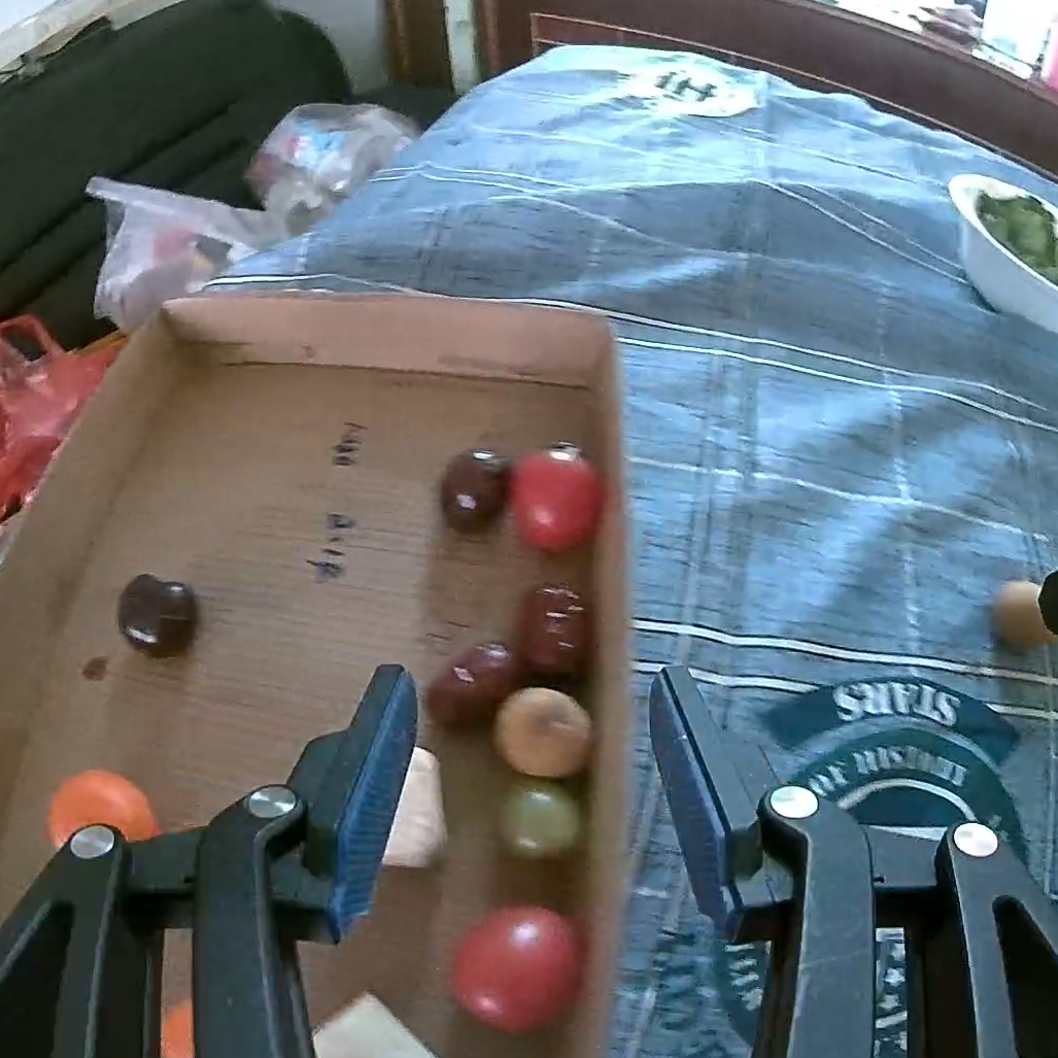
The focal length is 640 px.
Which way should the gripper drift, left or right, to steer clear of the cardboard box near (262, 449)?
right
The cardboard box near (262, 449) would linger in the frame longest under a pan in which direction, left or right?
left
